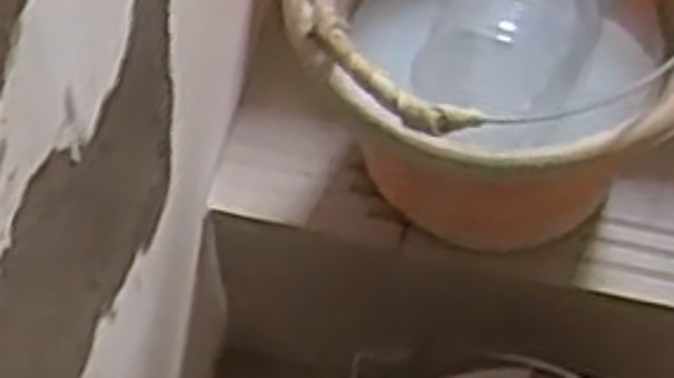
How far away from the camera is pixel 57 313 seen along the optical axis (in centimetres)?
62.9

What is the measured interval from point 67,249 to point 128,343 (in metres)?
0.135

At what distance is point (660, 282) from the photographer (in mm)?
856

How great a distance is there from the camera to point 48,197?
0.583 m

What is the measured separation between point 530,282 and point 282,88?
0.199 meters

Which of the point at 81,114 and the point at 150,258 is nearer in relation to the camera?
the point at 81,114

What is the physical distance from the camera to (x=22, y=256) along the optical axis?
0.566 m

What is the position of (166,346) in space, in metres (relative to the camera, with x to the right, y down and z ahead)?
(-0.098, 0.091, 0.833)

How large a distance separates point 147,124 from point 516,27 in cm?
20.3

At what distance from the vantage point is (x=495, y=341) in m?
0.881

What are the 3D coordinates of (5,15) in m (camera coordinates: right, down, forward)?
(-0.116, -0.061, 0.501)

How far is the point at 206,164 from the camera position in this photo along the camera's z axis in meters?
0.859

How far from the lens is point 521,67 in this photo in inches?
30.19

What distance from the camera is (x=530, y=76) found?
0.768 meters

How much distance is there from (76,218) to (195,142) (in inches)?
8.18

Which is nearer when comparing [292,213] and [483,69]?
[483,69]

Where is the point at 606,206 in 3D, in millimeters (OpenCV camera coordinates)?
(167, 11, 880)

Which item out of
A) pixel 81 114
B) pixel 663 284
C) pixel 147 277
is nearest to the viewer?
pixel 81 114

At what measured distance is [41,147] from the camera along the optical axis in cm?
56.3

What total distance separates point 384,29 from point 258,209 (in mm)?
147

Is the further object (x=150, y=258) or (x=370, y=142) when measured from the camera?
(x=370, y=142)

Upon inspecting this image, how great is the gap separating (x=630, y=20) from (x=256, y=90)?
240 mm

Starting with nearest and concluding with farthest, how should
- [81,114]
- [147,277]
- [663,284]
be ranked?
[81,114]
[147,277]
[663,284]
